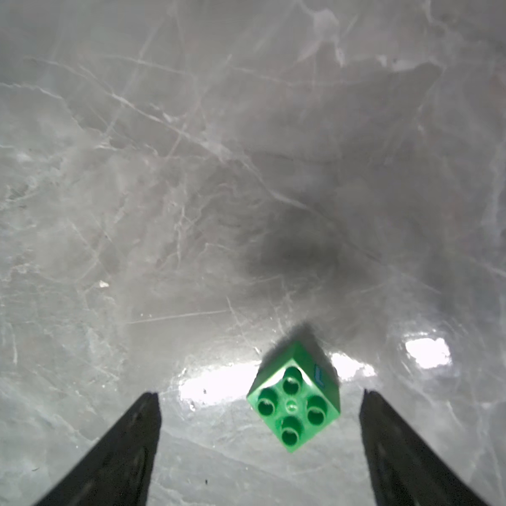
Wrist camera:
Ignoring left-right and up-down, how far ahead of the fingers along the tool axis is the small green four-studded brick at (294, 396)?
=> Approx. 0.9 in.
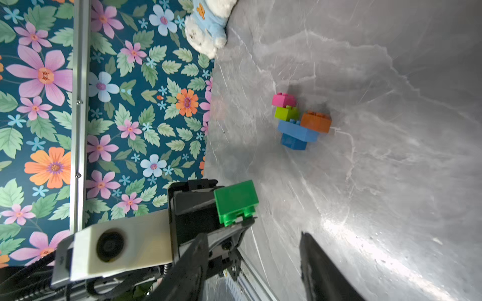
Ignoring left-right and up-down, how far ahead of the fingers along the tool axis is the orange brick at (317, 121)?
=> Approx. 6.7 in.
